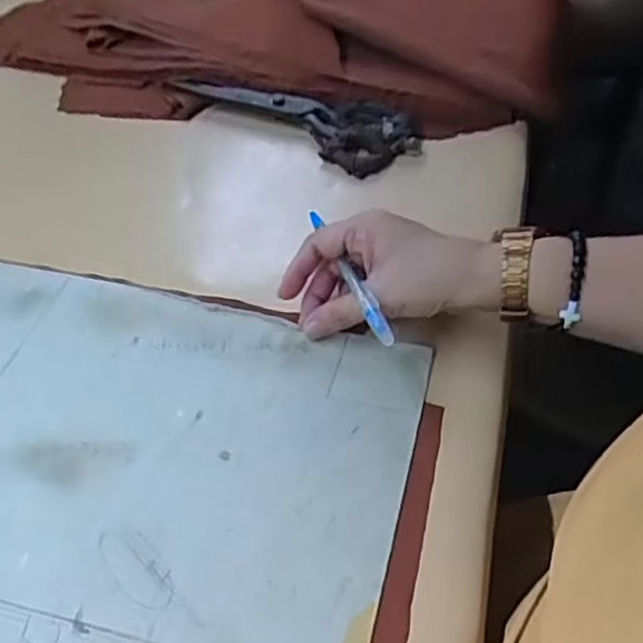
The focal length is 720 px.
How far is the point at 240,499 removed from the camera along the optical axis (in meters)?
0.401

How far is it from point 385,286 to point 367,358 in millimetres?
54

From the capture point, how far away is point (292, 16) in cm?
69.6

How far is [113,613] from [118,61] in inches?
20.43

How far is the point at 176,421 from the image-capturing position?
438mm

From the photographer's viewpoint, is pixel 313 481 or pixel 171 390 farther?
pixel 171 390

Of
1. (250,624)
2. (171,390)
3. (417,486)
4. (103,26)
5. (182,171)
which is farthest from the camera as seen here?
(103,26)

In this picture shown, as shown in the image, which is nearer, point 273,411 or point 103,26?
point 273,411

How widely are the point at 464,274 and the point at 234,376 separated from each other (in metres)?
0.156

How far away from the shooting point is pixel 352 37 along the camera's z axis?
68.5cm

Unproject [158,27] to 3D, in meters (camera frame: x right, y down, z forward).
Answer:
(-0.157, -0.283, 0.711)

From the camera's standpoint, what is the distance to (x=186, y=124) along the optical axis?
0.639 m

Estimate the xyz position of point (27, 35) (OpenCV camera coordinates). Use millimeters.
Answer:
(-291, -282, 731)

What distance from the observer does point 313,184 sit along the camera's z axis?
1.959ft

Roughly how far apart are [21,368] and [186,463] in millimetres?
127

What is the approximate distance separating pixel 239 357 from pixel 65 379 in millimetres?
108

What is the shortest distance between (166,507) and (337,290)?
0.601 ft

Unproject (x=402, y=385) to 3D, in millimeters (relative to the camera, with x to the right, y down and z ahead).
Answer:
(51, 40, 451)

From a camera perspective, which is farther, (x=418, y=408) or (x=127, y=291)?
(x=127, y=291)

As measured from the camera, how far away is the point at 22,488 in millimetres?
402

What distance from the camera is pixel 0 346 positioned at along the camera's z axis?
46.7 cm

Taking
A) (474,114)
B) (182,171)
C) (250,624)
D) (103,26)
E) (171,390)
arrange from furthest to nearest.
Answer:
(103,26) → (474,114) → (182,171) → (171,390) → (250,624)

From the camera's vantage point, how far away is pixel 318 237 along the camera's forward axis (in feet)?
1.527
